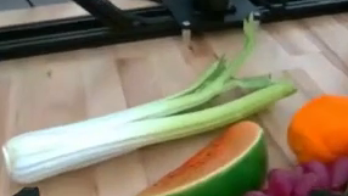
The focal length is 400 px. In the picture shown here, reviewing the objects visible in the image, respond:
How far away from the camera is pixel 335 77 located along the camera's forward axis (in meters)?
0.501

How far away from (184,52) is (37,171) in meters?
0.284

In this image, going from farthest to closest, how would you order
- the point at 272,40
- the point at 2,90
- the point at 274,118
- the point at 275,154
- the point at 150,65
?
the point at 272,40 > the point at 150,65 > the point at 2,90 > the point at 274,118 > the point at 275,154

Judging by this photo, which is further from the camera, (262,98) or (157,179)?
(262,98)

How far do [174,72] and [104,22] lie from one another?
0.129 meters

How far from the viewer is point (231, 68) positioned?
462 mm

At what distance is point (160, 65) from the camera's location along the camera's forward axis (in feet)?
1.738

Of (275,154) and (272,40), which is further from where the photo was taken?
(272,40)

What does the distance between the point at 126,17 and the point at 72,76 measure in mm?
119

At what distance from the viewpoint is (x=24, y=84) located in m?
0.494

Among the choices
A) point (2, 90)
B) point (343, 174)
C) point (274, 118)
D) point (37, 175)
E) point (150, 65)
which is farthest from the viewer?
point (150, 65)

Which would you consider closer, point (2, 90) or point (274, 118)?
point (274, 118)

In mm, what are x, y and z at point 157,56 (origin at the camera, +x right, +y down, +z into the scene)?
(-24, -55, 548)

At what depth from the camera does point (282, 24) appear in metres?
0.623

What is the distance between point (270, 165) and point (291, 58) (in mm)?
212

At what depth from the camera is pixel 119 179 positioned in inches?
14.14

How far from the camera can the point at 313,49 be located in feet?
1.833

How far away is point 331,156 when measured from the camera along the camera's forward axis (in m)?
0.328

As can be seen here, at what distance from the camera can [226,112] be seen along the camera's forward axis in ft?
1.343

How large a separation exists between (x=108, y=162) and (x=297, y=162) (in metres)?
0.179

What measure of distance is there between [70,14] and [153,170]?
0.392 meters

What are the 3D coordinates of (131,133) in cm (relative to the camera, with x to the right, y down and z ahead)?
(-4.2, 3.4, 37.2)

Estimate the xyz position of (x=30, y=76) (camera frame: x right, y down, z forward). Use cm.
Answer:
(-19.0, -2.9, 51.1)
